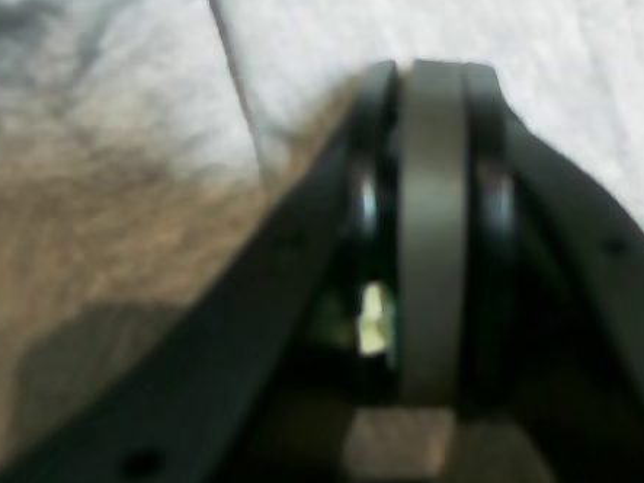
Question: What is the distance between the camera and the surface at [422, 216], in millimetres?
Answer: About 89 millimetres.

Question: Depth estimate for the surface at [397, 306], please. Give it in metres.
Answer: Estimated at 0.093 metres.

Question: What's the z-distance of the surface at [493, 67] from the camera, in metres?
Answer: It's roughly 0.108 metres from the lens.

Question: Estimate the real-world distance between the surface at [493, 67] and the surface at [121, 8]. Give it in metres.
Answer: I get 0.050 metres.

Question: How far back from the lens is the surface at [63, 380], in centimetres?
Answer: The camera is 11.2 centimetres from the surface at [63, 380].

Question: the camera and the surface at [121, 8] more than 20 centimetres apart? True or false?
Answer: false

